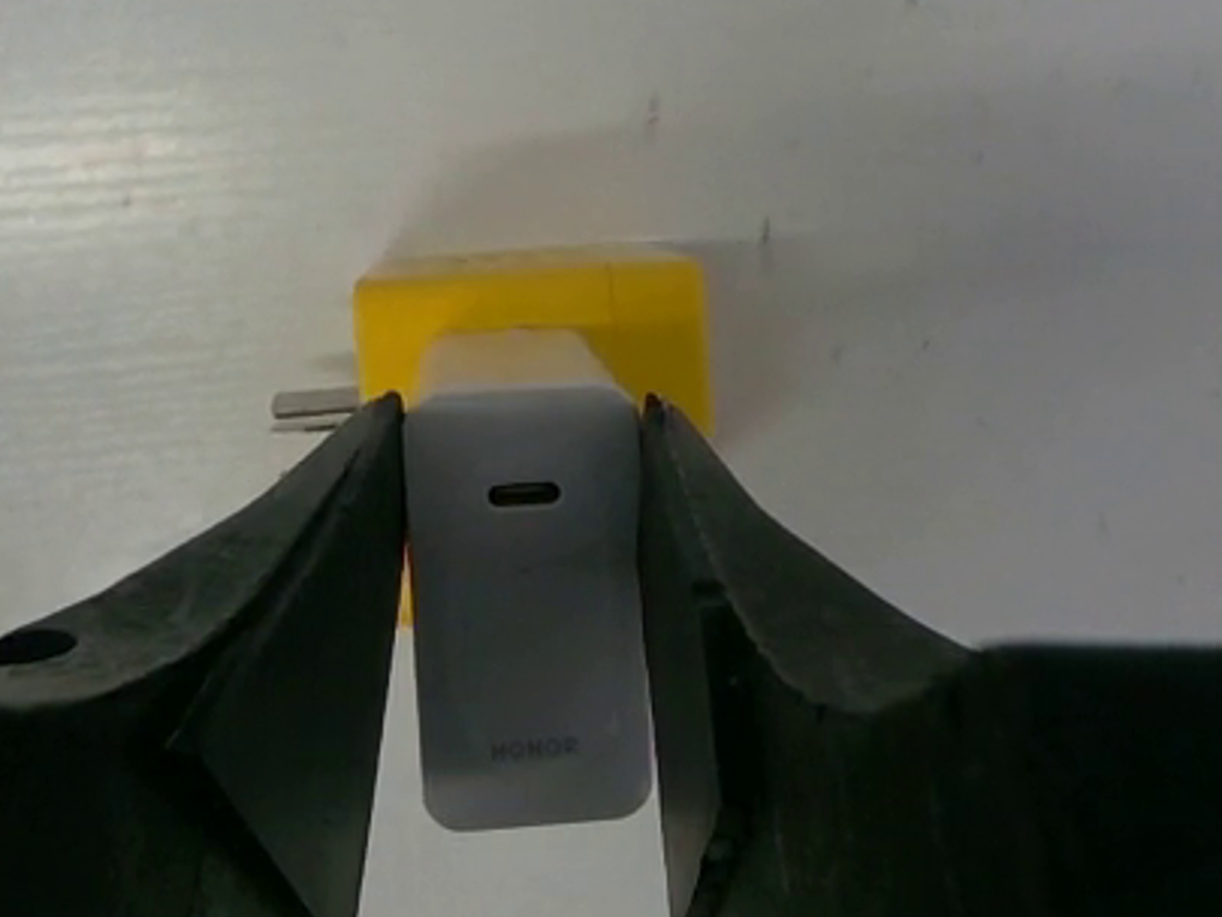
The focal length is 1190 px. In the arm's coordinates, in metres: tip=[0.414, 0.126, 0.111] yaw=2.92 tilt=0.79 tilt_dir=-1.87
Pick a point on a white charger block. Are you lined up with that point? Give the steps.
White charger block: at (523, 435)
Where the gripper would land if lowered straight down: (522, 433)
Gap right in the picture ≈ 0.001 m
Gap up in the picture ≈ 0.001 m
Picture right, in the arm's axes = (cos(yaw), sin(yaw)) = (cos(2.92), sin(2.92)) = (-0.976, 0.220)
Picture up, in the arm's axes = (-sin(yaw), cos(yaw)) = (-0.220, -0.976)
Move = gap right × picture right + gap up × picture up = 0.001 × (-0.976, 0.220) + 0.001 × (-0.220, -0.976) = (-0.001, -0.001) m
Target = tip + move = (0.414, 0.126) + (-0.001, -0.001) = (0.413, 0.125) m
Distance to move = √((-0.001)² + (-0.001)²) = 0.001 m
Lined up (within 0.02 m)? 0.001 < 0.02, so yes
